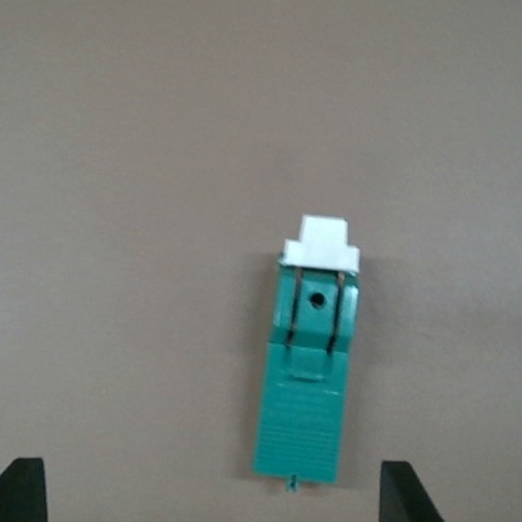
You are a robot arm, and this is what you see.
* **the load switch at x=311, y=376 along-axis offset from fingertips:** 0.13 metres
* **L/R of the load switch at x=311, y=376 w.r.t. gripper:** right
